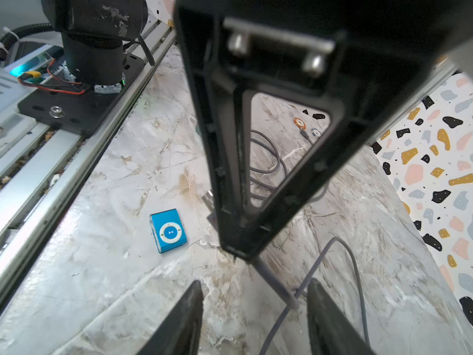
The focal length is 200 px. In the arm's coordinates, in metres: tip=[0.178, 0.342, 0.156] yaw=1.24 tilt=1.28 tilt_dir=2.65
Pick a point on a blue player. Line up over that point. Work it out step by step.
Blue player: at (168, 230)
Where the gripper would land: (184, 335)
Gap right in the image ≈ -0.042 m
Gap up in the image ≈ 0.082 m
Image right, in the arm's axes = (cos(yaw), sin(yaw)) = (cos(1.24), sin(1.24)) = (0.325, 0.946)
Image up, in the arm's axes = (-sin(yaw), cos(yaw)) = (-0.946, 0.325)
Move = gap right × image right + gap up × image up = -0.042 × (0.325, 0.946) + 0.082 × (-0.946, 0.325) = (-0.091, -0.013) m
Target = tip + move = (0.178, 0.342) + (-0.091, -0.013) = (0.087, 0.329) m
Distance to move = √((-0.091)² + (-0.013)²) = 0.092 m
Lined up already (within 0.02 m)? 0.092 ≥ 0.02, so no
